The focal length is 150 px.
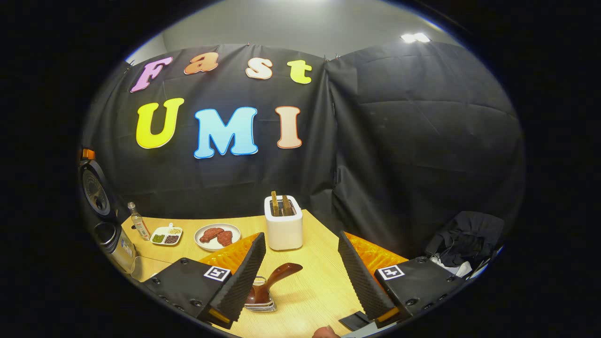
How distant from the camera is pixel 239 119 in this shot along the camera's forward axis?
2.590 feet

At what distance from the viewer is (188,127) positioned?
2.087ft

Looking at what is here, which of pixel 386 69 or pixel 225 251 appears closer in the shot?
pixel 225 251

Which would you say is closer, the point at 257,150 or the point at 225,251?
the point at 225,251

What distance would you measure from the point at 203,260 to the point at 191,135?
0.852 metres

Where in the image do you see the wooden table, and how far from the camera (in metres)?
(319, 281), 0.302 metres

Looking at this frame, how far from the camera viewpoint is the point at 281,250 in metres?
0.453

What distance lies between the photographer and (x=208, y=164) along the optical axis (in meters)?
0.730

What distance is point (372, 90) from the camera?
0.741 meters

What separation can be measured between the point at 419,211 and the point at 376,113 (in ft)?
2.157

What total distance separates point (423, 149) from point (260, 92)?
1.014 metres

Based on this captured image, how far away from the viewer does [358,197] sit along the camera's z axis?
865 millimetres

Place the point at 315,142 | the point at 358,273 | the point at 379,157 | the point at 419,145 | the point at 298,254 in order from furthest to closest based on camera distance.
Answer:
the point at 315,142 > the point at 379,157 > the point at 419,145 > the point at 298,254 > the point at 358,273

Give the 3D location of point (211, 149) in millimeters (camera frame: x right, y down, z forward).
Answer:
(-505, -146, 730)

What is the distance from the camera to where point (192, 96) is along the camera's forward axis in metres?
0.608

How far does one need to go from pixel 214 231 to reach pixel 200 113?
71.2cm

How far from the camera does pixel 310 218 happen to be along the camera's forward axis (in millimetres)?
698

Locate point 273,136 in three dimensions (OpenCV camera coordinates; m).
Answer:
(-0.178, -0.253, 0.915)

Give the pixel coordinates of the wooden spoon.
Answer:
(272, 279)
